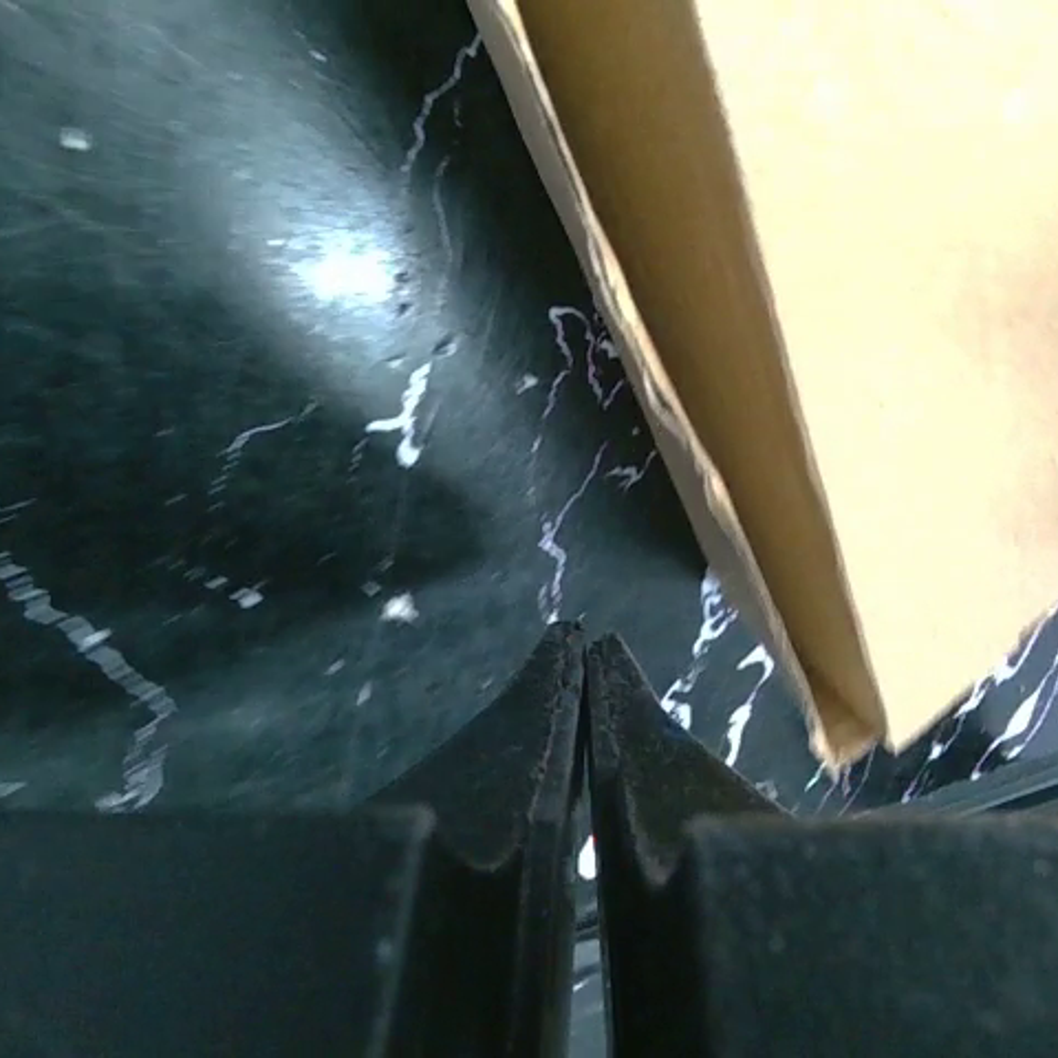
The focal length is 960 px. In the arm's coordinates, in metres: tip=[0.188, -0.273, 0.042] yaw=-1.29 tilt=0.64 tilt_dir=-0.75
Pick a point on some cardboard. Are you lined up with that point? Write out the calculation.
Cardboard: at (922, 208)
Going straight down, the gripper lands at: (506, 572)
Offset right in the image ≈ 0.025 m
Offset up in the image ≈ 0.071 m
Image right, in the arm's axes = (cos(yaw), sin(yaw)) = (cos(-1.29), sin(-1.29)) = (0.277, -0.961)
Image up, in the arm's axes = (-sin(yaw), cos(yaw)) = (0.961, 0.277)
Move = offset right * image right + offset up * image up = 0.025 * (0.277, -0.961) + 0.071 * (0.961, 0.277) = (0.075, -0.004) m
Goal = tip + move = (0.188, -0.273) + (0.075, -0.004) = (0.263, -0.277) m
Distance to move = sqrt(0.075^2 + (-0.004)^2) = 0.075 m
Lined up (within 0.02 m)? 0.075 >= 0.02, so no
